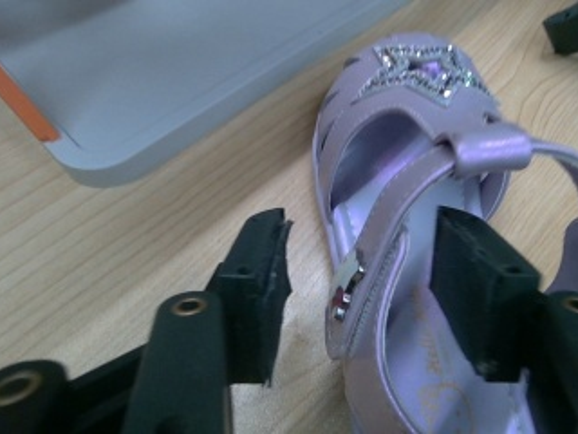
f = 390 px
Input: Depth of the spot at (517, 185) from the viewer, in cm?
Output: Estimated at 16.1 centimetres.
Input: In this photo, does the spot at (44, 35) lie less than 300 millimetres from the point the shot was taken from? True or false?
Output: true
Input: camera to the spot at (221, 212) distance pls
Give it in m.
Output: 0.161 metres from the camera.
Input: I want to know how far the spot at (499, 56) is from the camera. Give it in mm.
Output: 203 millimetres, roughly.
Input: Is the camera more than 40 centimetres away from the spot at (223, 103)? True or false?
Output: false
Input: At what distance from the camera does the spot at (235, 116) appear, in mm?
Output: Approximately 188 millimetres.
